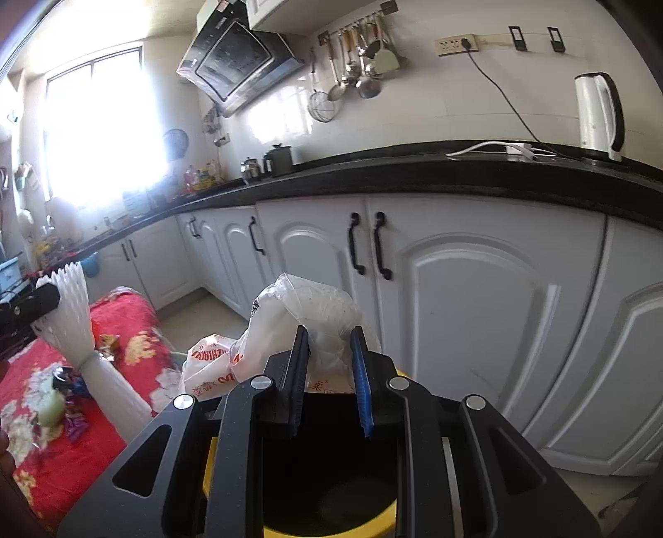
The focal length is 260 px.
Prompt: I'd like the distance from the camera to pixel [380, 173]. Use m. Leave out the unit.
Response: 0.363

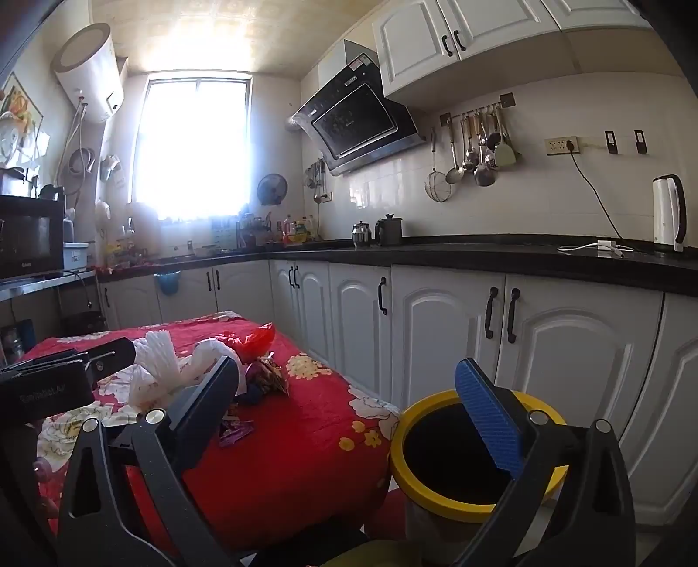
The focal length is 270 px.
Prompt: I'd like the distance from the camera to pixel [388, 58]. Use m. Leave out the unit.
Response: 0.955

